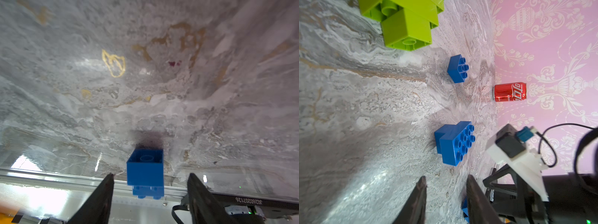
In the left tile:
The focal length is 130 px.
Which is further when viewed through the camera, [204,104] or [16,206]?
[16,206]

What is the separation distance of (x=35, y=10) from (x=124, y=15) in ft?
0.146

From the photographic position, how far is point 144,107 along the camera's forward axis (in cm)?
9.9

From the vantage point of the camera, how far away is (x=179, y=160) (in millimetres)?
150

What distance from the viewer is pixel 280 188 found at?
18.4cm

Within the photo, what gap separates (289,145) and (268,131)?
33 mm

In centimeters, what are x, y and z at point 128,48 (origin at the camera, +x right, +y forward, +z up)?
(-1.1, 7.0, 3.3)

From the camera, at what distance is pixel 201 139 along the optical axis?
120mm

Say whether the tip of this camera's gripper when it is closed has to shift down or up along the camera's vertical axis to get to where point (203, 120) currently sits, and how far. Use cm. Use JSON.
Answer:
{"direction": "up", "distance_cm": 4.2}

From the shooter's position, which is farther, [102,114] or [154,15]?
[102,114]

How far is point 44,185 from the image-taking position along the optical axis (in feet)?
0.808

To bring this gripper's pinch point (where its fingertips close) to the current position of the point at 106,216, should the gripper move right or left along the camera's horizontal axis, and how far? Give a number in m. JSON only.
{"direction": "left", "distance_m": 0.029}

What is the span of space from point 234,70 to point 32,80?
0.442ft

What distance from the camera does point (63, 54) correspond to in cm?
7.5

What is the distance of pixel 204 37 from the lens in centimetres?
6.4

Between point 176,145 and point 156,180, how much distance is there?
3.9cm

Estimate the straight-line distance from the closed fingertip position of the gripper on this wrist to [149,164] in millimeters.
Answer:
13

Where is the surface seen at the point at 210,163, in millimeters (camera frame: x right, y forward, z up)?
(72, 151, -57)

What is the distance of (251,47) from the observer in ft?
0.215

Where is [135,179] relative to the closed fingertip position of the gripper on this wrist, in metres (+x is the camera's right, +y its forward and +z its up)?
(-0.012, 0.013, -0.005)

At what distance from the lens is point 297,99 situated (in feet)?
0.278

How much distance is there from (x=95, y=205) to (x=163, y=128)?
69 millimetres

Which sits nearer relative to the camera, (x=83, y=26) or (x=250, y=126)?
(x=83, y=26)

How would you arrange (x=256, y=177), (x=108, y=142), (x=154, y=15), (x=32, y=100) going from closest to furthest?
1. (x=154, y=15)
2. (x=32, y=100)
3. (x=108, y=142)
4. (x=256, y=177)

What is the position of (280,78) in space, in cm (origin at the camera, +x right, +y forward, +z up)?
(8.0, 7.6, 1.9)

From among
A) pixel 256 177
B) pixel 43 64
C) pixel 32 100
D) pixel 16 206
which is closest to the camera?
pixel 43 64

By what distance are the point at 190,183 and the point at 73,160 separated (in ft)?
0.510
